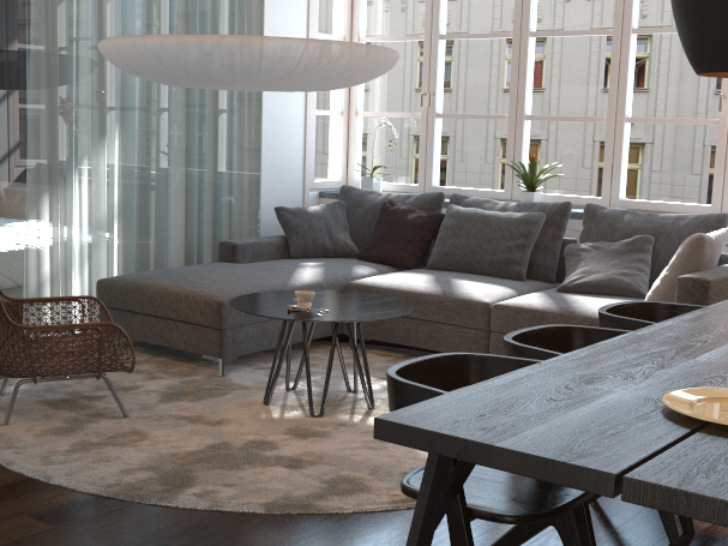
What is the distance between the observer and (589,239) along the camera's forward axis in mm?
6044

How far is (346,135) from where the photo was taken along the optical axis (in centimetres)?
781

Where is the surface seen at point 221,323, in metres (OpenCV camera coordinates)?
(-0.72, 0.25, 5.29)

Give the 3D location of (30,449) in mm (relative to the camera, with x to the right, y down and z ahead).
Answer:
(-1290, 682, 4058)

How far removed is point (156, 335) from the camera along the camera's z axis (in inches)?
220

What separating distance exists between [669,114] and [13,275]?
58.9 meters

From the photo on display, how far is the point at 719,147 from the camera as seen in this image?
20.5 ft

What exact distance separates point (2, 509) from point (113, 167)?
299cm

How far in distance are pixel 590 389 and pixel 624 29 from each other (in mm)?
4463

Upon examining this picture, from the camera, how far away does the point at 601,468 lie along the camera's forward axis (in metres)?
1.94

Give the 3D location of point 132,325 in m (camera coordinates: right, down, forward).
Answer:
(-1.25, 0.29, 5.70)

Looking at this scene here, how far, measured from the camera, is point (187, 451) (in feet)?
13.5

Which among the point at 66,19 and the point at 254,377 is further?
the point at 66,19

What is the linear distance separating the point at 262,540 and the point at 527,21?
458 cm

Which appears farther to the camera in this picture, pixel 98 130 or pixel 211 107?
pixel 211 107

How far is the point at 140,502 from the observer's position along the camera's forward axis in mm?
3562

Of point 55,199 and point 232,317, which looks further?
point 55,199

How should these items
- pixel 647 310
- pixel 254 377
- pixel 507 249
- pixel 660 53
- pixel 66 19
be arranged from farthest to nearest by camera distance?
pixel 660 53, pixel 507 249, pixel 66 19, pixel 254 377, pixel 647 310

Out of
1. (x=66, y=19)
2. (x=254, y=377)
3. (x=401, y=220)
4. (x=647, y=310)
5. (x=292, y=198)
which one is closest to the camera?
(x=647, y=310)

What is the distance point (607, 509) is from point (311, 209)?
3666 mm

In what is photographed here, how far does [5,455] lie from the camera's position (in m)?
3.97

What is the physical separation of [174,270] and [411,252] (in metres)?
1.46

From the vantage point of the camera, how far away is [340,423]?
4.59 m
